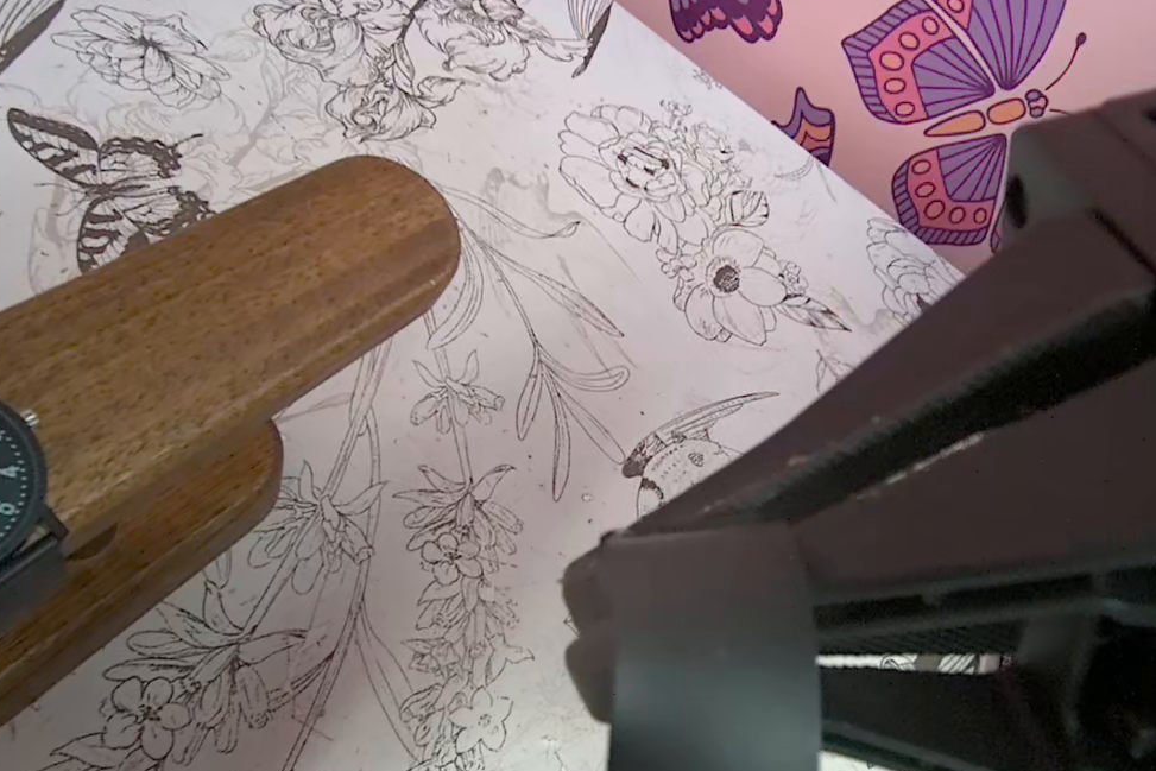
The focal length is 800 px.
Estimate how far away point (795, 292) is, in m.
0.475
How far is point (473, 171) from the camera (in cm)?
40.9
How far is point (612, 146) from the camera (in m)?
0.471
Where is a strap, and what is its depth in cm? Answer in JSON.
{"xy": [712, 765], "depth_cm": 7.8}
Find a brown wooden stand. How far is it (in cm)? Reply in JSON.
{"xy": [157, 359], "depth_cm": 19.9}
